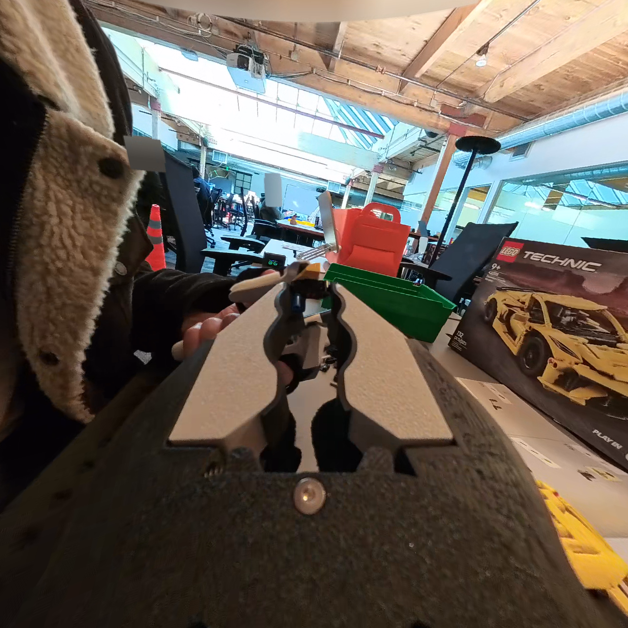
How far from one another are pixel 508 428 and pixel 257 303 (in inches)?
16.36

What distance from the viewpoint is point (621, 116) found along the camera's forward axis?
331.5 cm

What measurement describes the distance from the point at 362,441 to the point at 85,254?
22.6cm

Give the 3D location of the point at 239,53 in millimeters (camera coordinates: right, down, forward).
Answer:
(-1046, -3645, 3687)

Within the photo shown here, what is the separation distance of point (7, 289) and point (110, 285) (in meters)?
0.079

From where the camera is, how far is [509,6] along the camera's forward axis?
285.9 centimetres

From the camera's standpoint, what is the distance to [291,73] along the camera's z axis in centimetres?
418.0

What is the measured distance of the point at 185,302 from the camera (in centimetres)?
30.3

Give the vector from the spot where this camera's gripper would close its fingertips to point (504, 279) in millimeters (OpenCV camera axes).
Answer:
(383, -53, 376)

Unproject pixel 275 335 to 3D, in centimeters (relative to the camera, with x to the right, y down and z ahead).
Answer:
(-1.5, 0.8, 10.0)

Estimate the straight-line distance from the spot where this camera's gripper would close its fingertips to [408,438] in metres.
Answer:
0.103

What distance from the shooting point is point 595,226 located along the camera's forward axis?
3642mm

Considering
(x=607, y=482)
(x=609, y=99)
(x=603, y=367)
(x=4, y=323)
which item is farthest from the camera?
(x=609, y=99)

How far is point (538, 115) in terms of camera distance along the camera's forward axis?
4375mm

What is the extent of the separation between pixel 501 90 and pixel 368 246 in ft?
15.396

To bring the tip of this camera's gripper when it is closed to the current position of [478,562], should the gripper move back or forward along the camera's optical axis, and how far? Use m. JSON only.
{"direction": "back", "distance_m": 0.111}

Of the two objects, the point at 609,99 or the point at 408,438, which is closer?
the point at 408,438

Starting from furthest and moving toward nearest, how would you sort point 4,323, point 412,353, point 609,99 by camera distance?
1. point 609,99
2. point 4,323
3. point 412,353

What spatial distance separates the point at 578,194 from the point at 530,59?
1.989m

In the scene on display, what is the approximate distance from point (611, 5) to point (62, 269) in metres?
4.925

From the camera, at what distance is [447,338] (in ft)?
2.262

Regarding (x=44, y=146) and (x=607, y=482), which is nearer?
(x=44, y=146)

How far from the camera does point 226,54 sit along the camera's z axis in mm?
3875

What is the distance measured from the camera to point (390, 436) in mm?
64

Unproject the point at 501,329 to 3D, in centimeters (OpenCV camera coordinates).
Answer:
(36.7, 3.0, 51.6)

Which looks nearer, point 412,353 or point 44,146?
point 412,353

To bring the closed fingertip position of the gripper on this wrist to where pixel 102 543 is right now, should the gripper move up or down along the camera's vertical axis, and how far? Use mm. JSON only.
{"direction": "down", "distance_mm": 56}
